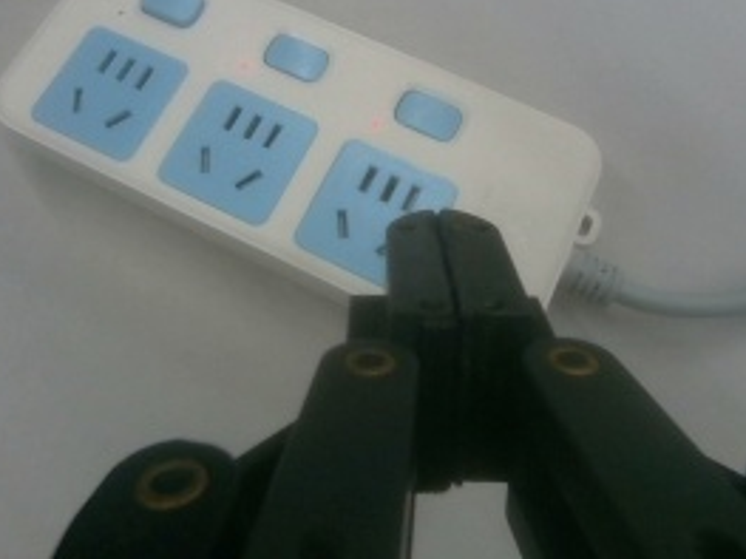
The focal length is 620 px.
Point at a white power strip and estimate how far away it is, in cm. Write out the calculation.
Location: (268, 126)
Edges: (37, 31), (566, 258)
Size in the image = √((566 − 37)² + (258 − 31)²) = 576 px
True size ≈ 16.4 cm
Distance from the camera = focal length × true size ÷ size in the image = 620 × 16.4 ÷ 576 = 17.7 cm
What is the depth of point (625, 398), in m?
0.065
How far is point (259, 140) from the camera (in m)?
0.169
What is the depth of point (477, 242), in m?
0.104
